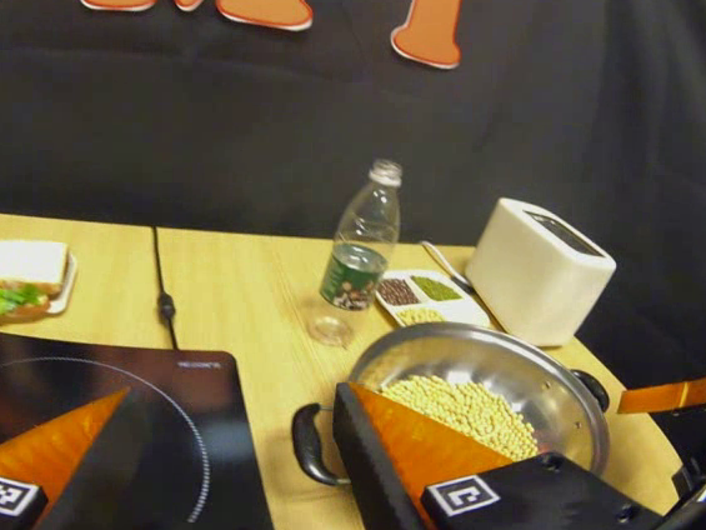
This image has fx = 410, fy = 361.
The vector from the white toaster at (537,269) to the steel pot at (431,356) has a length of 236 millimeters.
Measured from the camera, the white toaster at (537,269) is 527 millimeters away.
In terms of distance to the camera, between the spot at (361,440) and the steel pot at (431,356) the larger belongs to the steel pot at (431,356).
